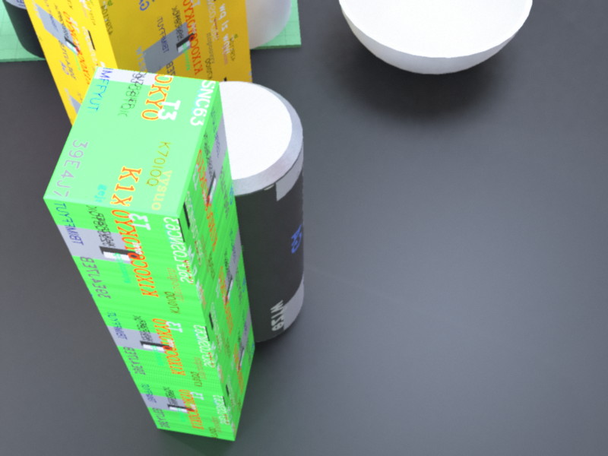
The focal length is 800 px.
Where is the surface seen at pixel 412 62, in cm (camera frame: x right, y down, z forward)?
(6.0, -9.1, 44.3)

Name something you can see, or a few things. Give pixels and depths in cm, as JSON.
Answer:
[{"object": "box", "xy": [160, 242], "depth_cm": 21.6}]

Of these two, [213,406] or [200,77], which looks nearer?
[213,406]

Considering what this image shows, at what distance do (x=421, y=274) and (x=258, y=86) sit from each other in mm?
154

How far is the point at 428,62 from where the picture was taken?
440 mm

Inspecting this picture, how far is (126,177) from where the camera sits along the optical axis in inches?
8.24

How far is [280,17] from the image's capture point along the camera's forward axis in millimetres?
488

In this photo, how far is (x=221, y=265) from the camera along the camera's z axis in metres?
0.27

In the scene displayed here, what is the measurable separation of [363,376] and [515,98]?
19.8 cm

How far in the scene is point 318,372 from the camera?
0.38 m

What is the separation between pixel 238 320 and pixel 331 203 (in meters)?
0.13

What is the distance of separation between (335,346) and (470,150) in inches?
5.61

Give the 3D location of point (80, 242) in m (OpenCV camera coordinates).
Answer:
(-0.063, 0.004, 0.225)

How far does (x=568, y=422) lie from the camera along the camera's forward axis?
1.210 ft

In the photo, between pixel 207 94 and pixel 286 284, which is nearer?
pixel 207 94

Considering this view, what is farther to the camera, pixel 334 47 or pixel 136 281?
pixel 334 47

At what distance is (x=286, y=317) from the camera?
37.8 centimetres

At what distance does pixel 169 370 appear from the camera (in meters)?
0.30
